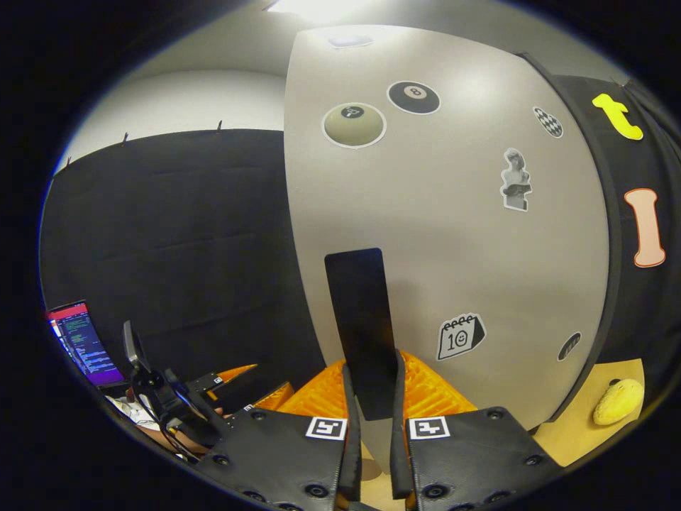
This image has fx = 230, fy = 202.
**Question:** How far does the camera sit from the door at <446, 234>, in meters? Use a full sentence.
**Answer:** The door at <446, 234> has a depth from the camera of 0.13 meters.

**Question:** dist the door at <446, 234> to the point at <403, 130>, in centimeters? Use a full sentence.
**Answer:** The point at <403, 130> lies at a distance from the door at <446, 234> of about 9 centimeters.

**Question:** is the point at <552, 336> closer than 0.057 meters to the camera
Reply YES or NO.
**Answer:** NO.

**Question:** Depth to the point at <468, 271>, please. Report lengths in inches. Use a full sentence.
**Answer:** The range from the camera to the point at <468, 271> is 5 inches.

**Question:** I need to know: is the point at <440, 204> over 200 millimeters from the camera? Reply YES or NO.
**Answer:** NO.

